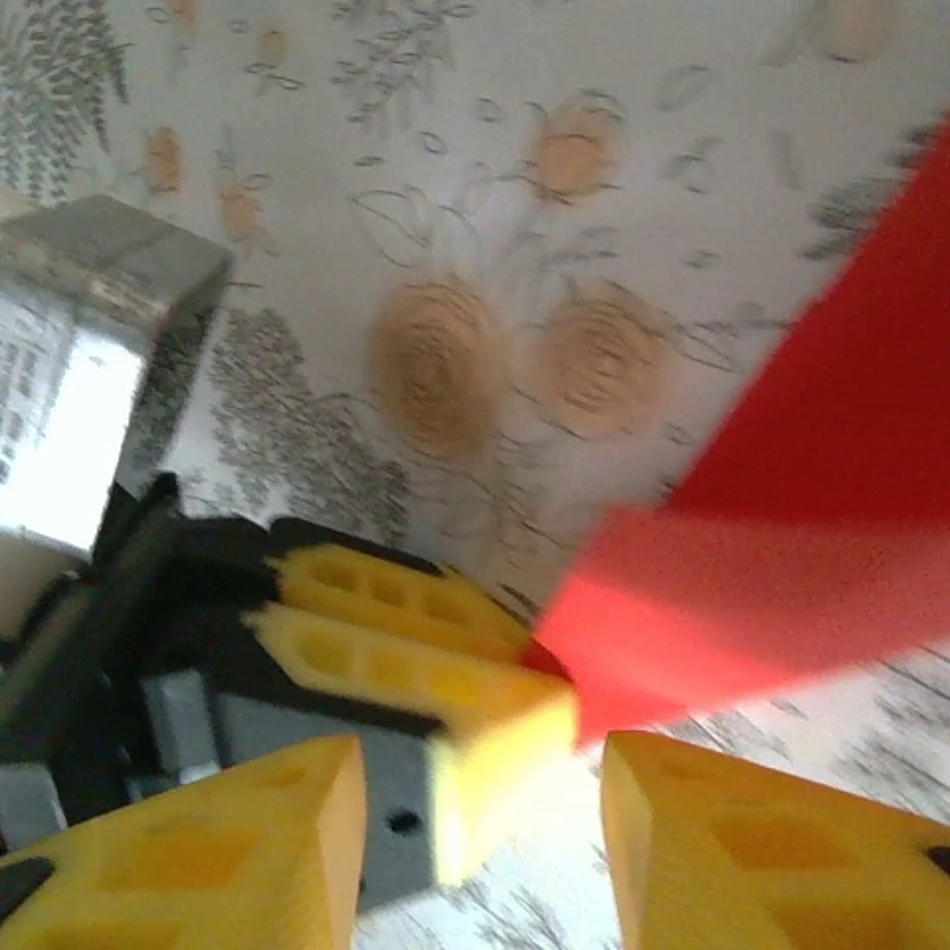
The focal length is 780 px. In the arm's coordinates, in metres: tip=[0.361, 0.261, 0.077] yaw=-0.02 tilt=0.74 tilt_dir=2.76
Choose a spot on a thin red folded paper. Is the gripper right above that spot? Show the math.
Thin red folded paper: at (905, 454)
Where the gripper would land: (695, 623)
Gap right in the image ≈ 0.030 m
Gap up in the image ≈ 0.034 m
Image right, in the arm's axes = (cos(yaw), sin(yaw)) = (cos(-0.02), sin(-0.02)) = (1.000, -0.020)
Image up, in the arm's axes = (-sin(yaw), cos(yaw)) = (0.020, 1.000)
Move = gap right × image right + gap up × image up = 0.030 × (1.000, -0.020) + 0.034 × (0.020, 1.000) = (0.031, 0.033) m
Goal = tip + move = (0.361, 0.261) + (0.031, 0.033) = (0.392, 0.294) m
Distance to move = √(0.031² + 0.033²) = 0.045 m
Lined up (within 0.02 m)? 0.045 ≥ 0.02, so no
